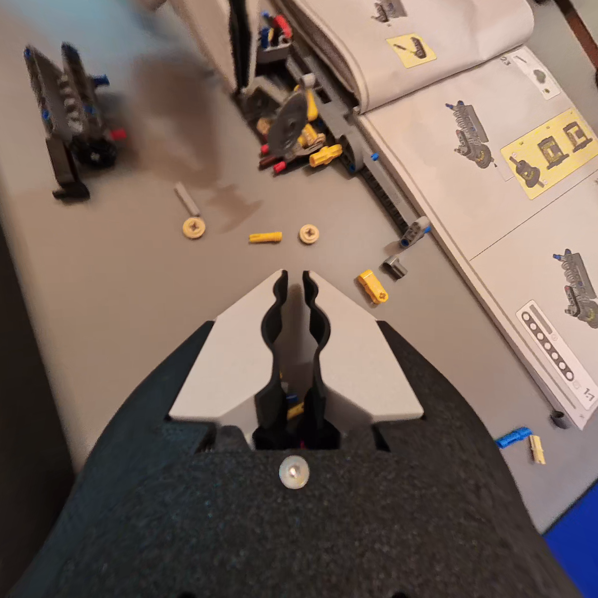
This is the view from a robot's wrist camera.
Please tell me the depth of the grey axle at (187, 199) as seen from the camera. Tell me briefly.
Roughly 15.5 centimeters from the viewpoint.
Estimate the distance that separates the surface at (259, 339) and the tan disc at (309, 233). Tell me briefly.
Best guess: 10.0 centimeters.
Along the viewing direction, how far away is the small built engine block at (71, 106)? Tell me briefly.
Roughly 13.9 centimeters.
